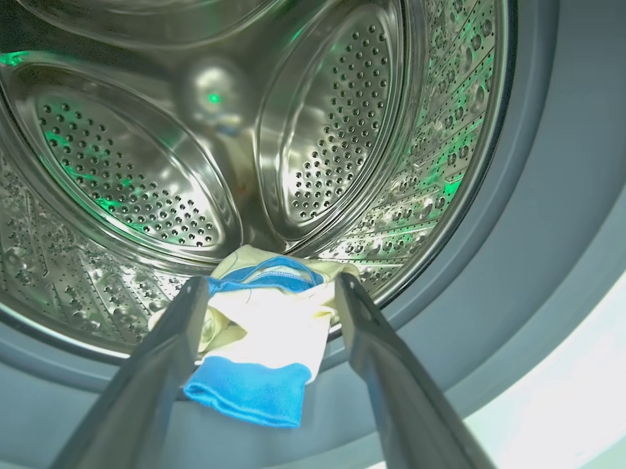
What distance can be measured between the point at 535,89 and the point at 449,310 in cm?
10.6

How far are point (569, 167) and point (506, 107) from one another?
46mm

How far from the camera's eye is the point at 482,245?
16.8cm

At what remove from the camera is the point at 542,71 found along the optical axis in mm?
133

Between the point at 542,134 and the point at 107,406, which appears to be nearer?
the point at 107,406

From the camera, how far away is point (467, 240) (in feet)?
0.582

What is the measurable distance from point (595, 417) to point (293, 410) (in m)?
0.160

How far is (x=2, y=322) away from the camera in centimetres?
15.8

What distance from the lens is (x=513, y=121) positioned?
15.1 cm

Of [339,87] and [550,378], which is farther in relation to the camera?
[339,87]

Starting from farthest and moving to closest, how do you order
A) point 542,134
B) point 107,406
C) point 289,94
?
point 289,94, point 542,134, point 107,406

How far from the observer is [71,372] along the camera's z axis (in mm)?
160

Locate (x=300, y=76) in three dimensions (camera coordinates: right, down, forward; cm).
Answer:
(-1.6, -19.5, 39.2)

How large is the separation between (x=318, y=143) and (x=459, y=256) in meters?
0.301

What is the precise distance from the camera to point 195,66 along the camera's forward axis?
36.3 centimetres

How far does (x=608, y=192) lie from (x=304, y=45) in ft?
1.152

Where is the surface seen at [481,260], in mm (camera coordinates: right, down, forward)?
(81, 13, 165)

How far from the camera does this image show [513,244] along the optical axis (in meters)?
0.150

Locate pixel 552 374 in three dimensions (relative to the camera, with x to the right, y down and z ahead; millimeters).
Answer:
(118, 69, 169)

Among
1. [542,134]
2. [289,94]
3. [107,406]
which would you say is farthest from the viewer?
[289,94]

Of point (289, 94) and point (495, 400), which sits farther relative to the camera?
point (289, 94)

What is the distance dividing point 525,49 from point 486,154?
0.049m

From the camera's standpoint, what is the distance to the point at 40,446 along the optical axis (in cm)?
12.9
